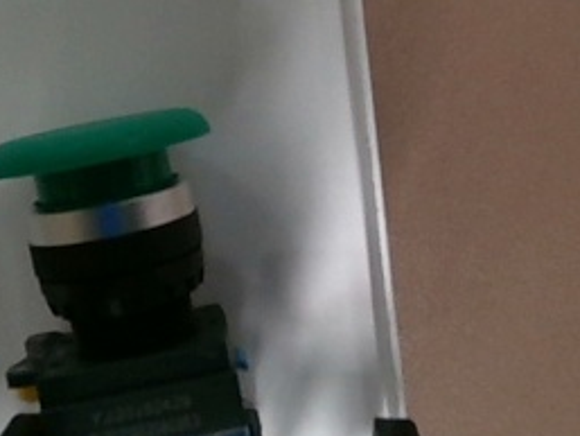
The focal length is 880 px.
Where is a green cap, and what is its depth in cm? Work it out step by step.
Position in the image: (95, 163)
Edge pixels: (90, 122), (107, 201)
Span in the image = sqrt((107 - 90)**2 + (201 - 122)**2) = 81 px
Real span ~ 1.4 cm
Depth = focal length * real span / span in the image = 880 * 1.4 / 81 = 15.2 cm
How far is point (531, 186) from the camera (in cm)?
25.7
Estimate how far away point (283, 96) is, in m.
0.181
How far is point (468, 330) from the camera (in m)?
0.255
